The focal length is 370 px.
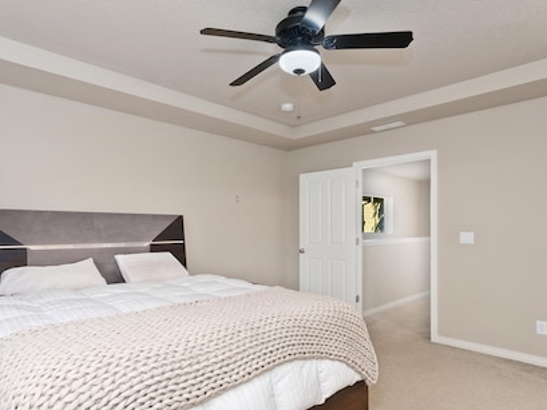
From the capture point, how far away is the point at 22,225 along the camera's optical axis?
292 cm

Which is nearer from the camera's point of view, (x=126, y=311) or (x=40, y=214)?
(x=126, y=311)

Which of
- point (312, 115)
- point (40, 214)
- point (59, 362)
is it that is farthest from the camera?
point (312, 115)

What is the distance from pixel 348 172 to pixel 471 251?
1648 mm

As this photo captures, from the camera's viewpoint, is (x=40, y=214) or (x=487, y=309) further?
(x=487, y=309)

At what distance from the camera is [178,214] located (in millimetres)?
4189

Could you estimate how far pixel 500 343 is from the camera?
150 inches

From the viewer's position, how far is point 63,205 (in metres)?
3.26

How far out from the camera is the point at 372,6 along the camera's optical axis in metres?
2.45

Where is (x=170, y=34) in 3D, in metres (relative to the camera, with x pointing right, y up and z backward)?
(-0.74, 1.21, -2.64)

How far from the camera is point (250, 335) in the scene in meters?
1.74

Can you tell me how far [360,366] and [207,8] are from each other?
96.6 inches

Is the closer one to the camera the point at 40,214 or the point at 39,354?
the point at 39,354

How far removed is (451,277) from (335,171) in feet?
6.06

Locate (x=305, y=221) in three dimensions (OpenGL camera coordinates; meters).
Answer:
(0.42, -0.24, -5.28)

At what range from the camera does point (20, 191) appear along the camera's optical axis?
3.00 meters

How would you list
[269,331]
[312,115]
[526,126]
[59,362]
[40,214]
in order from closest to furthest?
[59,362] < [269,331] < [40,214] < [526,126] < [312,115]

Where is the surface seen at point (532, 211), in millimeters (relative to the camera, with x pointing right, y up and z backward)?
(2403, -84, -3752)

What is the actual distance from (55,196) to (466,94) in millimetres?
3907

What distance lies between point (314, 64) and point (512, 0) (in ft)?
4.14

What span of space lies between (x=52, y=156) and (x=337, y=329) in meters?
2.87

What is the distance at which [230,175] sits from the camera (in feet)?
16.0

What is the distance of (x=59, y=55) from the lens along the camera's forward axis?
282 cm
